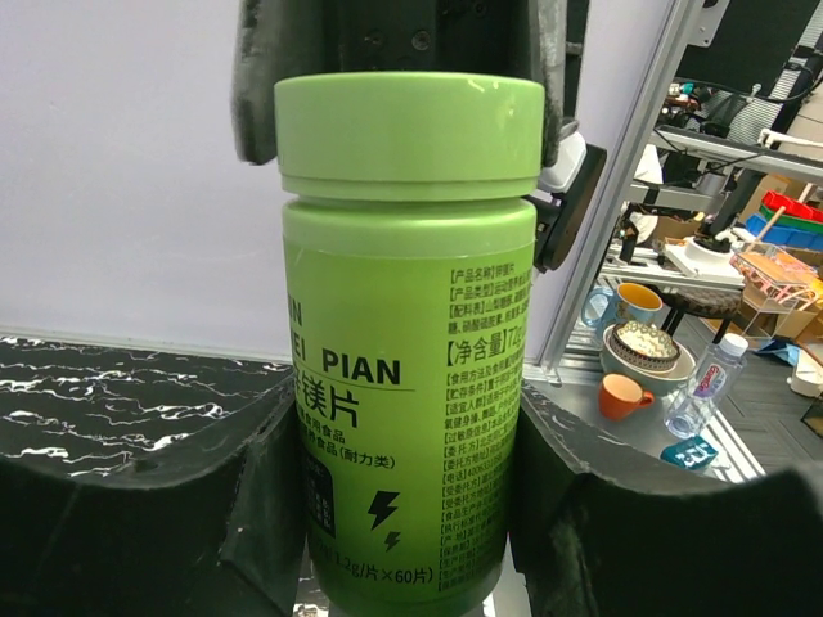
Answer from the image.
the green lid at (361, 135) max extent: 1.8 inches
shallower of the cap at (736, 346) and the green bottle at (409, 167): The green bottle
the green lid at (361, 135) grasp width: 0.7 inches
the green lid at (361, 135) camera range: 2.9 inches
